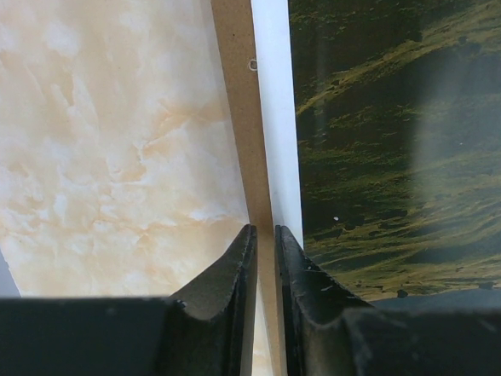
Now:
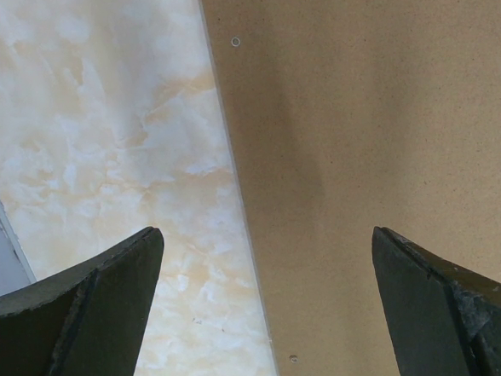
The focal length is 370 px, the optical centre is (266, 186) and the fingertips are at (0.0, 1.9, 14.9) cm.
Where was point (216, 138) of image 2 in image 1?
[227, 180]
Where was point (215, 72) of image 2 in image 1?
[227, 101]
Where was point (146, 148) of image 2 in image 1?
[144, 185]
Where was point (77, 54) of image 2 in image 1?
[68, 69]
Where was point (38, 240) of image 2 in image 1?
[29, 272]
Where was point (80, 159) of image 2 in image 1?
[71, 189]
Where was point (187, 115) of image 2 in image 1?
[193, 150]
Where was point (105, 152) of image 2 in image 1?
[98, 184]
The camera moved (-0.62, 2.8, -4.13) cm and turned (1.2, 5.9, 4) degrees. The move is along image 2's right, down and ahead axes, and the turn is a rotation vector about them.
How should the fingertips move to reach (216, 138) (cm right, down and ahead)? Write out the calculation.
Match in image 1: (227, 180)
Lens distortion: small
Corrected for the turn = (227, 180) rotated by (-1.2, -5.9, -4) degrees = (188, 192)
Parallax in y = 192 - 138 = 54 px
Pixels from centre = 192 - 186 = 6 px
Depth = (focal length × move down - pixels from centre × move ahead) / parallax = (370 × 2.8 - 6 × (-4.13)) / 54 = (1036 - (-24.78)) / 54 = 1060.78 / 54 = 19.6 cm
Right of the camera = (x - centre x) × depth / focal length = (216 - 266) × 19.6 / 370 = -2.6 cm
Down from the camera = (y - centre y) × depth / focal length = (138 - 186) × 19.6 / 370 = -2.5 cm
Offset = (right, down, depth) - fingertips = (-2.6, -2.5, 19.6) - (0.0, 1.9, 14.9) = (-2.6, -4.4, 4.7) cm
Is that point where the fingertips would close? no
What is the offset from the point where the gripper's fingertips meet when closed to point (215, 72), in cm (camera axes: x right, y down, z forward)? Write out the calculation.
Match in image 1: (227, 101)
Lens distortion: small
Corrected for the turn = (227, 101) rotated by (-1.2, -5.9, -4) degrees = (183, 112)
Parallax in y = 112 - 72 = 40 px
Pixels from centre = 112 - 186 = -74 px
Depth = (focal length × move down - pixels from centre × move ahead) / parallax = (370 × 2.8 - (-74) × (-4.13)) / 40 = (1036 - 305.62) / 40 = 730.38 / 40 = 18.3 cm
Right of the camera = (x - centre x) × depth / focal length = (215 - 266) × 18.3 / 370 = -2.5 cm
Down from the camera = (y - centre y) × depth / focal length = (72 - 186) × 18.3 / 370 = -5.6 cm
Offset = (right, down, depth) - fingertips = (-2.5, -5.6, 18.3) - (0.0, 1.9, 14.9) = (-2.5, -7.5, 3.4) cm
Is that point where the fingertips would close? no
